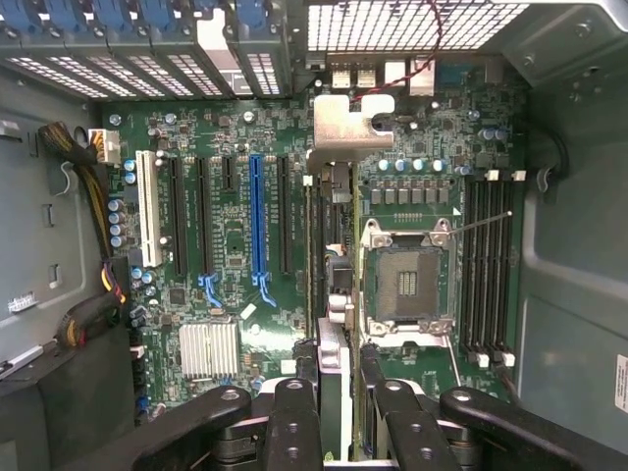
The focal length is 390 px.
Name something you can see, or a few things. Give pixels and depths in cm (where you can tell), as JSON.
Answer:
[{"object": "empty CPU socket", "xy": [407, 283], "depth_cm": 30.5}, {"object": "gpu", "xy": [334, 285]}]

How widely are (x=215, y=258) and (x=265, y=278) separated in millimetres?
42

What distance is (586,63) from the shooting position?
199 mm

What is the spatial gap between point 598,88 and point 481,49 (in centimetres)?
7.2

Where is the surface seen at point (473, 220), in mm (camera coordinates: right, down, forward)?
(124, -16, 299)

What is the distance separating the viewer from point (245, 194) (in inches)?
11.65

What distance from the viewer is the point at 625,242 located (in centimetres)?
20.8

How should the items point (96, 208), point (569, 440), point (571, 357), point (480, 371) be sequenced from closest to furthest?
point (569, 440) → point (571, 357) → point (96, 208) → point (480, 371)

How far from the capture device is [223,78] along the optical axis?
237 millimetres

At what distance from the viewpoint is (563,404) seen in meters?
0.259

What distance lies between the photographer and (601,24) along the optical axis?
0.166 meters

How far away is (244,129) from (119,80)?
8.9 centimetres

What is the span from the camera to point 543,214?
28.2 centimetres

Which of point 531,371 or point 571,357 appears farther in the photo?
point 531,371

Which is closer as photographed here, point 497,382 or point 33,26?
point 33,26

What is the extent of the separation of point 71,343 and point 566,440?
25.8cm

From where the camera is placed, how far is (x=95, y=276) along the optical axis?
0.288 metres

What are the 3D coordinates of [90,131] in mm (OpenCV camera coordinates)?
(-154, -75, 266)
